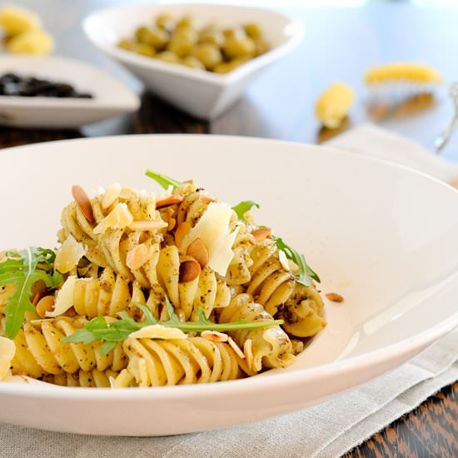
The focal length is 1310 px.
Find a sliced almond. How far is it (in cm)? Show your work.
Position in the image: (147, 225)
Edges: (128, 226), (167, 224)
Span in pixels = √((167 − 128)² + (226 − 224)²) = 39 px
Actual span ≈ 1.5 cm
Depth = focal length × actual span ÷ span in pixels = 1310 × 1.5 ÷ 39 = 50.4 cm
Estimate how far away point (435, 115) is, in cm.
90.3
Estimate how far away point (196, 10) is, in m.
1.01
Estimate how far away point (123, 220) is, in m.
0.49
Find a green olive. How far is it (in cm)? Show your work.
Position in the image: (152, 37)
Edges: (135, 32), (166, 41)
Span in pixels = √((166 − 135)² + (41 − 32)²) = 32 px
Actual span ≈ 2.4 cm
Depth = focal length × actual span ÷ span in pixels = 1310 × 2.4 ÷ 32 = 98.2 cm
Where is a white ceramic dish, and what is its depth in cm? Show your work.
Position in the image: (181, 77)
Edges: (88, 37), (288, 52)
Span in pixels = √((288 − 88)² + (52 − 37)²) = 201 px
Actual span ≈ 13.3 cm
Depth = focal length × actual span ÷ span in pixels = 1310 × 13.3 ÷ 201 = 86.7 cm
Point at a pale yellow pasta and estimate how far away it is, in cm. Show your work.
Position in the image: (176, 362)
Edges: (121, 370), (238, 360)
Span in pixels = √((238 − 121)² + (370 − 360)²) = 117 px
Actual span ≈ 4.2 cm
Depth = focal length × actual span ÷ span in pixels = 1310 × 4.2 ÷ 117 = 47.0 cm
